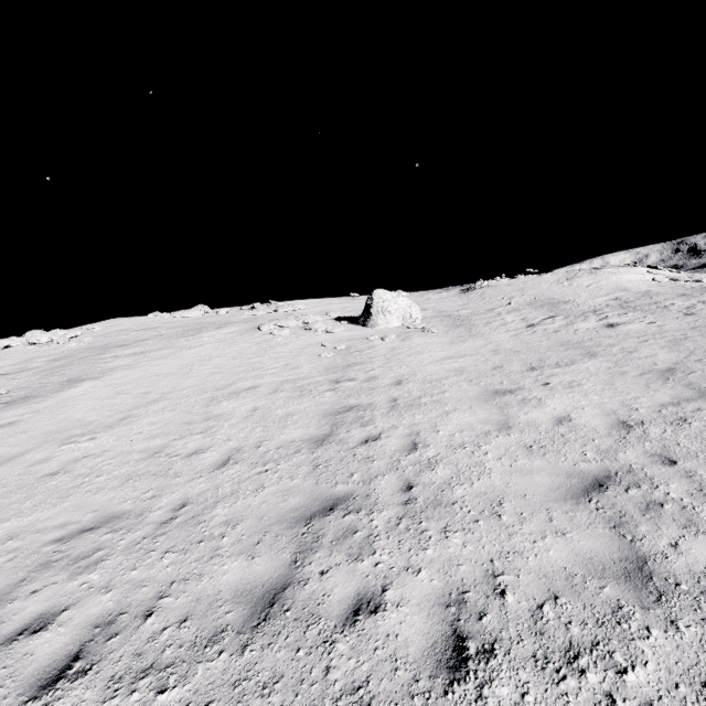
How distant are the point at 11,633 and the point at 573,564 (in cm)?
677

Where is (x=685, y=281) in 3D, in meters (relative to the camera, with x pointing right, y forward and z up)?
(23.26, 24.69, 4.98)

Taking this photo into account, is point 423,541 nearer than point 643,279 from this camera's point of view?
Yes

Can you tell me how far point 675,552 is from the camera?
397cm

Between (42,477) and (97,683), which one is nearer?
(97,683)

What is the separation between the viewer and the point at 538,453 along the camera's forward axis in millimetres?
6445

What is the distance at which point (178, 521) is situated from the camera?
6.04 meters

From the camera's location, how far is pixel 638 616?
335cm

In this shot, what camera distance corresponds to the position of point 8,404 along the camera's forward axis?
1333 centimetres

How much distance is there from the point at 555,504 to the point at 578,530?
544 millimetres

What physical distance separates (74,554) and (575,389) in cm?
1084

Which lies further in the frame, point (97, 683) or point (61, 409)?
point (61, 409)

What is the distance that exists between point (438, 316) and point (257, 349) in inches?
446

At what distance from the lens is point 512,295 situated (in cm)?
2684

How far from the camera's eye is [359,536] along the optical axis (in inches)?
199

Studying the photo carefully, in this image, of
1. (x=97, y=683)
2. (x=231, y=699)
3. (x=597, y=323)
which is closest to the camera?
(x=231, y=699)

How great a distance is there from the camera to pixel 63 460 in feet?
28.9

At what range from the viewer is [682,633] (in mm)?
3143

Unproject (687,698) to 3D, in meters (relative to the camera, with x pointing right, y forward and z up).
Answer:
(2.56, 2.70, -2.64)

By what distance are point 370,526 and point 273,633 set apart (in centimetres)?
186

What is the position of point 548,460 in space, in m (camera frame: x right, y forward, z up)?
(3.43, 6.18, -1.88)

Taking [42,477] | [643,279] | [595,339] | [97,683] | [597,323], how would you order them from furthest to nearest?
[643,279], [597,323], [595,339], [42,477], [97,683]

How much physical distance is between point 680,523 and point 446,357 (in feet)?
30.7
